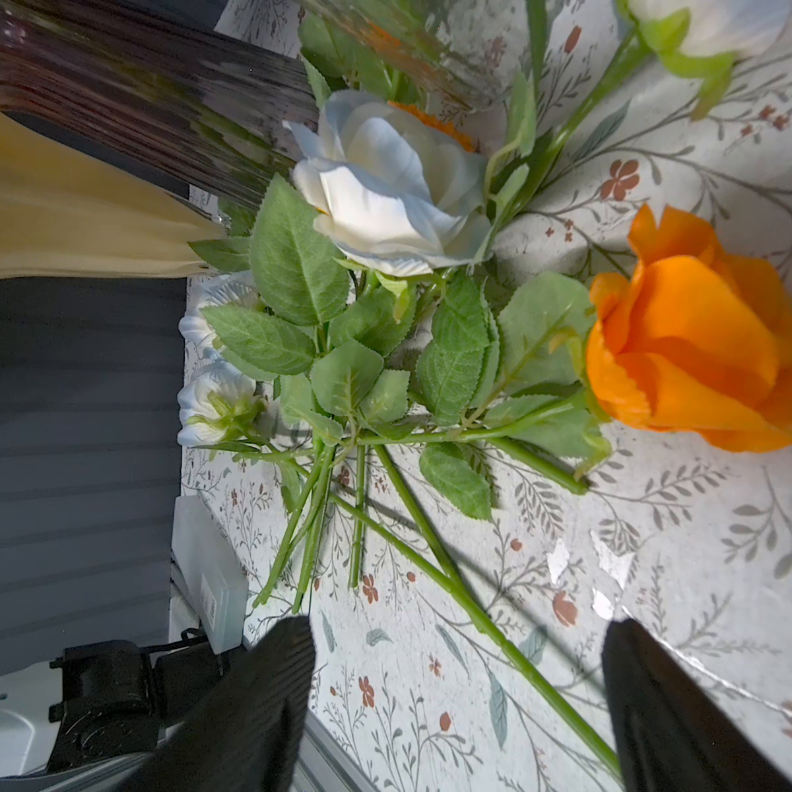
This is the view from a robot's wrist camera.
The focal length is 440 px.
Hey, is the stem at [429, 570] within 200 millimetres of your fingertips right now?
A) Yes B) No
A
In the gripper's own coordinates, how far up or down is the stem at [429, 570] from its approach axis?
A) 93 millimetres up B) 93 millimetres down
B
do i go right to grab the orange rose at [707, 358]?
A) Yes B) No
A
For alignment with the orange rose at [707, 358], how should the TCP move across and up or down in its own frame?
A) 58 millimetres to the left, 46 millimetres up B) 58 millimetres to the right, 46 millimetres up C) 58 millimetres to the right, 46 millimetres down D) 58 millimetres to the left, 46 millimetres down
B
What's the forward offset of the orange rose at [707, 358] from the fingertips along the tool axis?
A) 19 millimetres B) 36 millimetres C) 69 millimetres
B
